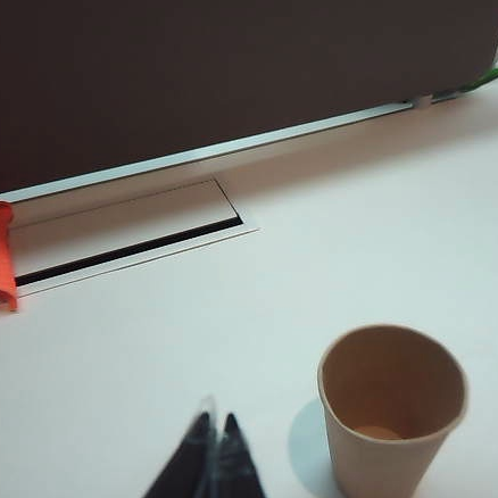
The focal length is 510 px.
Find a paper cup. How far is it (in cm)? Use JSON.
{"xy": [393, 388], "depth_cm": 31.2}
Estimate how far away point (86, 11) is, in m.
0.46
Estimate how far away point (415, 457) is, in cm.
25.1
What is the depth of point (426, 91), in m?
0.68
